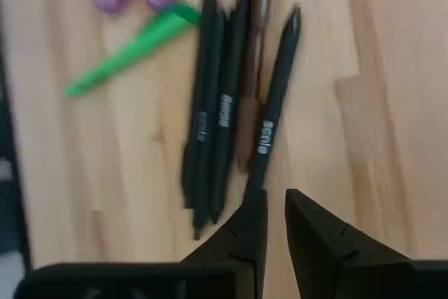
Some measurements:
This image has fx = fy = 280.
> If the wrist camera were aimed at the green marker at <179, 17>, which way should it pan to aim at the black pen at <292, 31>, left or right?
right
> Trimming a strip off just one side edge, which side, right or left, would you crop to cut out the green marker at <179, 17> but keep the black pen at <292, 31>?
left
